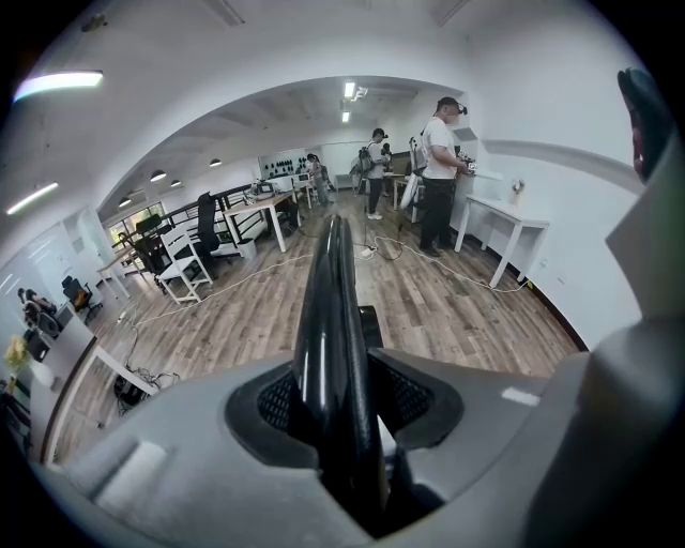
### What's the z-distance of pixel 207,269 from the camera in feet?
7.1 feet.

### quick check: pixel 381,219 or pixel 347,123 closer to cam?
It's pixel 381,219.

### Relative to the camera, is pixel 264,289 nearer than pixel 250,329? True or false?
false

### Give me the direct distance from pixel 347,123 to pixel 264,289. Measure in feet.
Close to 17.2 feet.

### What's farther from the viewpoint: pixel 376,269 or pixel 316,211?
Pixel 316,211 is farther.

